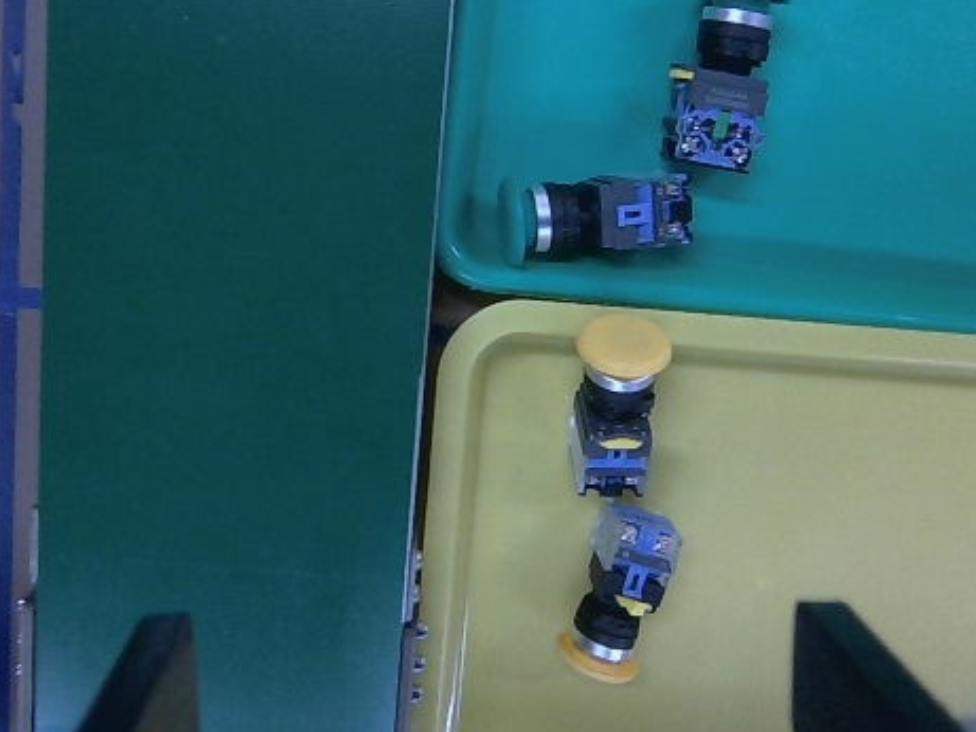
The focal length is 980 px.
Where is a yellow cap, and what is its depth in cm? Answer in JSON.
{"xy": [619, 345], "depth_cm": 40.0}
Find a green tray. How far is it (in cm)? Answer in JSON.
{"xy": [915, 191], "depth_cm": 44.4}
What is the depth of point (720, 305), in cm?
42.8
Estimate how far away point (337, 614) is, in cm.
39.8
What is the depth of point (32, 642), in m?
0.398
